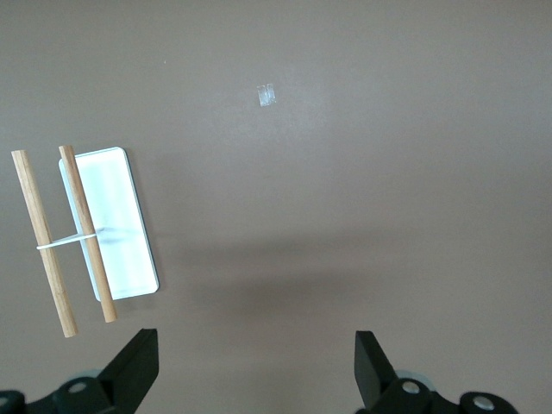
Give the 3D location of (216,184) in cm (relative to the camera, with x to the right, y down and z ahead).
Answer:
(-9.8, -4.2, 52.6)

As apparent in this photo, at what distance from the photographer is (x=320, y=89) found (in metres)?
0.50

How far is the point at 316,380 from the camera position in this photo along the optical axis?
1.855 ft

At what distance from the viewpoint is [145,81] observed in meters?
0.51

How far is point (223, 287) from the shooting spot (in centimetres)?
54.8

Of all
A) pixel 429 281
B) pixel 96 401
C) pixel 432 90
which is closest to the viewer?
pixel 96 401

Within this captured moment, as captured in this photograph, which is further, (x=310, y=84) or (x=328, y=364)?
(x=328, y=364)

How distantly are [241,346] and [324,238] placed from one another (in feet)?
0.76

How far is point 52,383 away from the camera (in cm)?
57.9

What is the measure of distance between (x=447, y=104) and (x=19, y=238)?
714 millimetres

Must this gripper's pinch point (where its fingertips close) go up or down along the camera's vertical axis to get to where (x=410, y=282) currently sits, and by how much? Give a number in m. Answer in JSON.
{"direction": "down", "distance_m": 0.054}

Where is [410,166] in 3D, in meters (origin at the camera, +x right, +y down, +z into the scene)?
(0.204, -0.069, 0.515)

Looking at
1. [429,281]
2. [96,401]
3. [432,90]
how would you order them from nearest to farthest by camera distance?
[96,401], [432,90], [429,281]

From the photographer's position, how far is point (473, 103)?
500mm

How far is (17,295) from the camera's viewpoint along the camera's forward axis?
1.837 feet

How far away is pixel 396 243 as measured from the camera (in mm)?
531

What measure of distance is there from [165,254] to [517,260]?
56.7 cm

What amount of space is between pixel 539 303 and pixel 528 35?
1.355 feet

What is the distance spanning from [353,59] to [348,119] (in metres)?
0.09

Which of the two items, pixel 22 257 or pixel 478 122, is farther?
pixel 22 257

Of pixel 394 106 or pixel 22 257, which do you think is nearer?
pixel 394 106

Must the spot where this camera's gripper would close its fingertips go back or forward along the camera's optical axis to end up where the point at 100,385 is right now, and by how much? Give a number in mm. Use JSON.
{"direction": "back", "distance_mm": 56}

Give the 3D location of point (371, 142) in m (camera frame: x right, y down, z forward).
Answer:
(0.142, -0.104, 0.512)

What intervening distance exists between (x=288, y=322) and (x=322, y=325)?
0.06 metres

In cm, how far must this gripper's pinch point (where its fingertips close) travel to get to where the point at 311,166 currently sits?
38.3

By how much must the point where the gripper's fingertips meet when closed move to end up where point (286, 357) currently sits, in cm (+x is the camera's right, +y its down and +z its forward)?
(2.4, 18.5, 39.7)

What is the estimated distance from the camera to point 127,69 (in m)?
0.51
